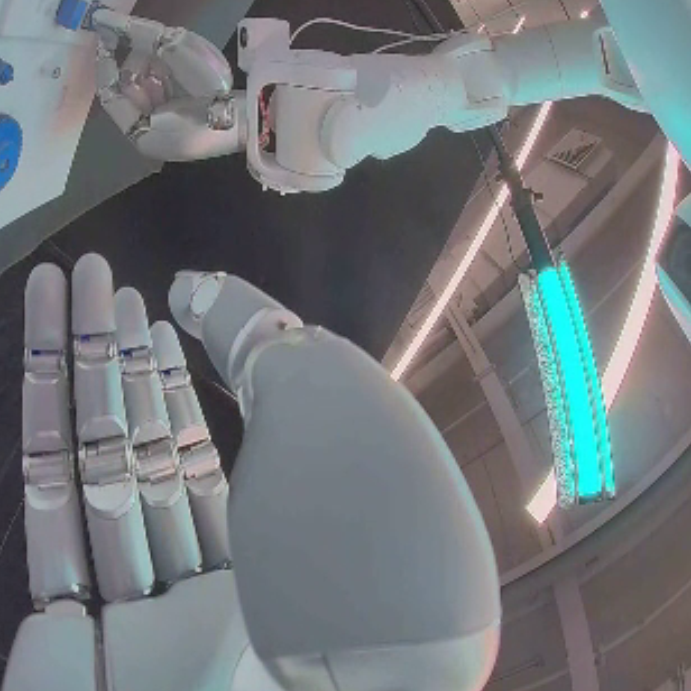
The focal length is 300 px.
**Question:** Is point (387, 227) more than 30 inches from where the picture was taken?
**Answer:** Yes

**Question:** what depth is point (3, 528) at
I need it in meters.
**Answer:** 0.318

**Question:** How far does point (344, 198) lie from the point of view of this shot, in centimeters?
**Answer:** 104.1

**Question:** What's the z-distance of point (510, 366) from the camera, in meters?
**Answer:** 2.274

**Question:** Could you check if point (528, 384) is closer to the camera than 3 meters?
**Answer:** Yes

